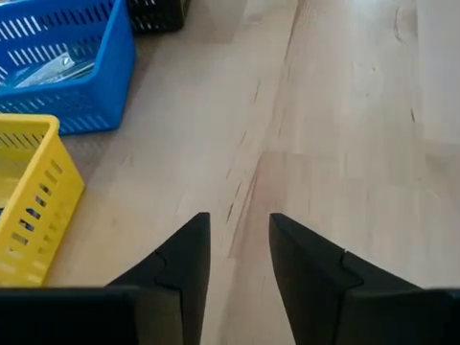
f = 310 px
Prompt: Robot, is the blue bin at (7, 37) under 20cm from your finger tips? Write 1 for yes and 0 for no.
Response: 0

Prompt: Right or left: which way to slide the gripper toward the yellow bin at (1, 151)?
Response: left

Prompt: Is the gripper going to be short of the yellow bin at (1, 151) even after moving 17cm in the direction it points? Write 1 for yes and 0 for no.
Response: 0

